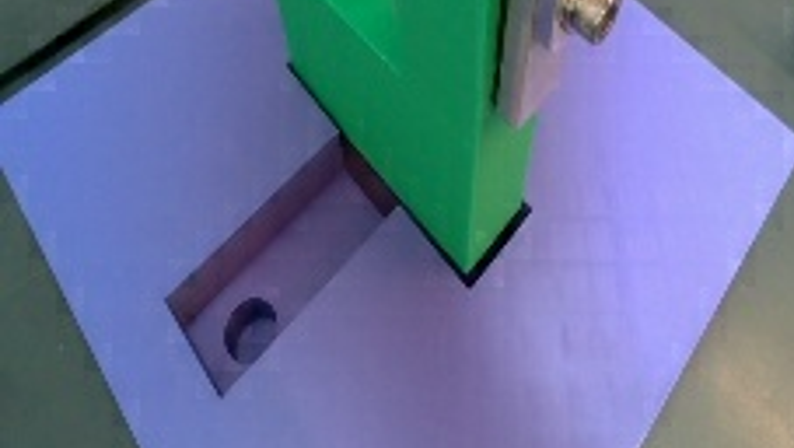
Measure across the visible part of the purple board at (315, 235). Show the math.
Actual size ≈ 24.3 cm
Edges: (40, 83), (652, 421)
Size in pixels = √((652 - 40)² + (421 - 83)²) = 699 px
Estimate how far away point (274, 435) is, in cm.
16.3
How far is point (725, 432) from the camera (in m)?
0.220
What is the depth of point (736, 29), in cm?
31.7
